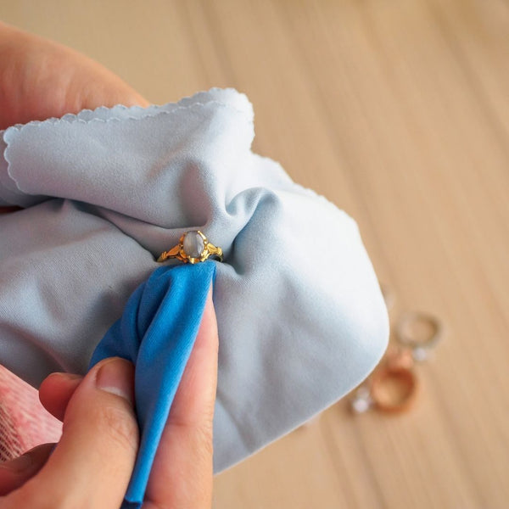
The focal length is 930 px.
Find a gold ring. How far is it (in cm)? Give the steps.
Pixel: (192, 248)
Edges: (161, 253), (220, 248)
Span in pixels = √((220 − 161)² + (253 − 248)²) = 59 px
Actual span ≈ 1.9 cm
Depth = focal length × actual span ÷ span in pixels = 930 × 1.9 ÷ 59 = 29.9 cm
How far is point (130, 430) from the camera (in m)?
0.274
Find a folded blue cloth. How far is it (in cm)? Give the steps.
Pixel: (158, 351)
Edges: (125, 507), (175, 266)
Span in pixels = √((175 − 125)² + (507 − 266)²) = 246 px
Actual span ≈ 7.6 cm
Depth = focal length × actual span ÷ span in pixels = 930 × 7.6 ÷ 246 = 28.7 cm
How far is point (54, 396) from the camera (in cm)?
29.0
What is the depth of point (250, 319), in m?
0.308
